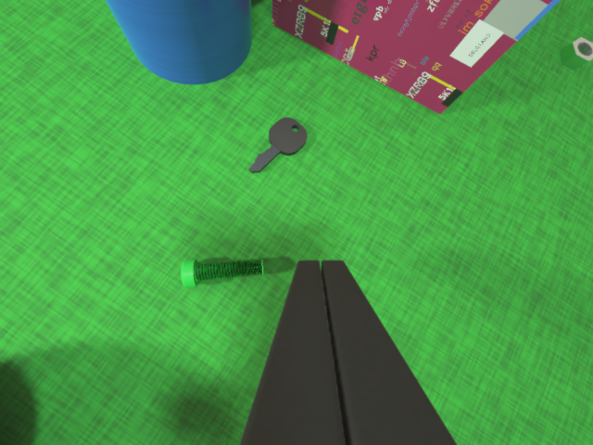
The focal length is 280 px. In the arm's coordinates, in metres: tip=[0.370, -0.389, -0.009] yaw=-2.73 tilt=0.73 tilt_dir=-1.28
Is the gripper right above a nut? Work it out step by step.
Nut: at (577, 54)
Spot straight below the gripper: (305, 272)
Error right in the image ≈ 0.180 m
Error up in the image ≈ 0.140 m
Image right, in the arm's axes = (cos(yaw), sin(yaw)) = (cos(-2.73), sin(-2.73)) = (-0.916, -0.400)
Image up, in the arm's axes = (-sin(yaw), cos(yaw)) = (0.400, -0.916)
Move = error right × image right + error up × image up = 0.180 × (-0.916, -0.400) + 0.140 × (0.400, -0.916) = (-0.109, -0.200) m
New position = tip + move = (0.370, -0.389) + (-0.109, -0.200) = (0.261, -0.589) m
Distance to move = √((-0.109)² + (-0.200)²) = 0.228 m
Lined up (within 0.02 m)? 0.228 ≥ 0.02, so no
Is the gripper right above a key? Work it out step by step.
Key: at (281, 142)
Spot straight below the gripper: (305, 272)
Error right in the image ≈ -0.013 m
Error up in the image ≈ 0.069 m
Image right, in the arm's axes = (cos(yaw), sin(yaw)) = (cos(-2.73), sin(-2.73)) = (-0.916, -0.400)
Image up, in the arm's axes = (-sin(yaw), cos(yaw)) = (0.400, -0.916)
Move = error right × image right + error up × image up = -0.013 × (-0.916, -0.400) + 0.069 × (0.400, -0.916) = (0.040, -0.058) m
New position = tip + move = (0.370, -0.389) + (0.040, -0.058) = (0.410, -0.447) m
Distance to move = √(0.040² + (-0.058)²) = 0.070 m
Lined up (within 0.02 m)? 0.070 ≥ 0.02, so no
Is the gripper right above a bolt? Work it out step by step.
Bolt: at (217, 271)
Spot straight below the gripper: (305, 272)
Error right in the image ≈ -0.041 m
Error up in the image ≈ 0.001 m
Image right, in the arm's axes = (cos(yaw), sin(yaw)) = (cos(-2.73), sin(-2.73)) = (-0.916, -0.400)
Image up, in the arm's axes = (-sin(yaw), cos(yaw)) = (0.400, -0.916)
Move = error right × image right + error up × image up = -0.041 × (-0.916, -0.400) + 0.001 × (0.400, -0.916) = (0.038, 0.015) m
New position = tip + move = (0.370, -0.389) + (0.038, 0.015) = (0.408, -0.374) m
Distance to move = √(0.038² + 0.015²) = 0.041 m
Lined up (within 0.02 m)? 0.041 ≥ 0.02, so no
